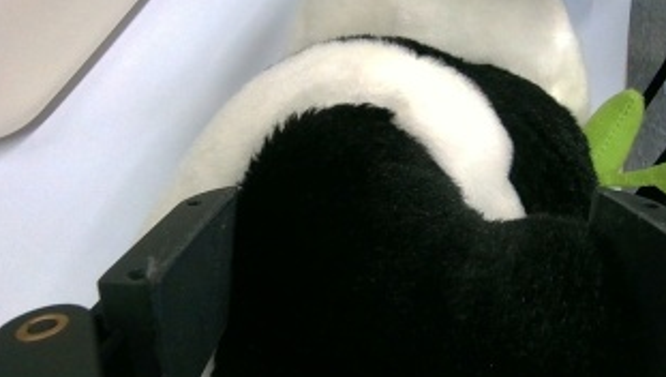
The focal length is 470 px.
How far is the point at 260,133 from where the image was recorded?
0.339 feet

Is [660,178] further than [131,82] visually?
No

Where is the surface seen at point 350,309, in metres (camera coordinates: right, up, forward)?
(0.003, -0.022, 0.083)

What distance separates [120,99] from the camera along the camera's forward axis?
258 millimetres

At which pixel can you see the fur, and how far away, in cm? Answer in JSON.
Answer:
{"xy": [422, 281], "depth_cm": 8.0}

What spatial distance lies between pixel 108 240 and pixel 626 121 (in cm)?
21.6

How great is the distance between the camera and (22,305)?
0.669ft

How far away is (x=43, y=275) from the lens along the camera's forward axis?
21.1 centimetres

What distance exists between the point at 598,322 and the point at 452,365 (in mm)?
24

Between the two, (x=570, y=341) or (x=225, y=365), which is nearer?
(x=570, y=341)

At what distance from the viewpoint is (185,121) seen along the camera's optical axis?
0.255m

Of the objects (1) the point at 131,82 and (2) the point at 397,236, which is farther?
(1) the point at 131,82

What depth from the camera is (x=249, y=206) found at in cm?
9.9

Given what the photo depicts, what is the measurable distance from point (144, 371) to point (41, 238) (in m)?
0.182

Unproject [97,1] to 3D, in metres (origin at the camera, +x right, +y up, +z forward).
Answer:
(-0.127, 0.102, 0.262)

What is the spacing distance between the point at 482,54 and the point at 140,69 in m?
0.197

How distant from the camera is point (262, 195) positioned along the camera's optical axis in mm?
98

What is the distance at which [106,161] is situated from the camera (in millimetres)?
240
